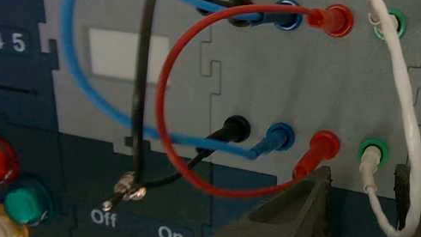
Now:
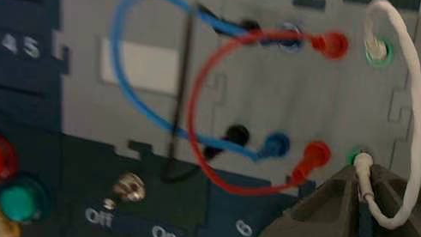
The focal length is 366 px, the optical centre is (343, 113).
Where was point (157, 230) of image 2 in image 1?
[163, 230]
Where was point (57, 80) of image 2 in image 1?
[50, 76]
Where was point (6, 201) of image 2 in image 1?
[11, 203]
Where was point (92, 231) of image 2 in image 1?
[98, 232]
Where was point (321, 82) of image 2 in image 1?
[326, 63]
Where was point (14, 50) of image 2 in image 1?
[2, 46]
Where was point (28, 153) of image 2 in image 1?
[28, 153]
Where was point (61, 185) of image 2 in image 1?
[63, 186]
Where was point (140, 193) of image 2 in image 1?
[141, 193]
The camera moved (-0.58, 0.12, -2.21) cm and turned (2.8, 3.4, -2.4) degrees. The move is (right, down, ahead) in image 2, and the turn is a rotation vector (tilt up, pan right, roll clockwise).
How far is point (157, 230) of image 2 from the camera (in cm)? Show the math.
Same point in image 1: (163, 230)
Lens distortion: small
Without the rotation = (163, 230) rotated by (-2.8, -3.4, 2.4) degrees = (126, 246)
Shift in x = 126 − 157 = -31 px
Pixels from centre = 126 − 343 = -217 px
Depth = (focal length × move right − pixels from centre × move ahead) / shift = (366 × (-0.58) − (-217) × (-2.21)) / (-31) = (-212.28 − 479.57) / (-31) = -691.85 / (-31) = 22.3 cm
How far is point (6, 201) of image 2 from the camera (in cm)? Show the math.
Same point in image 1: (11, 203)
Lens distortion: too large to triangulate
Depth by eye ≈ 22.7 cm
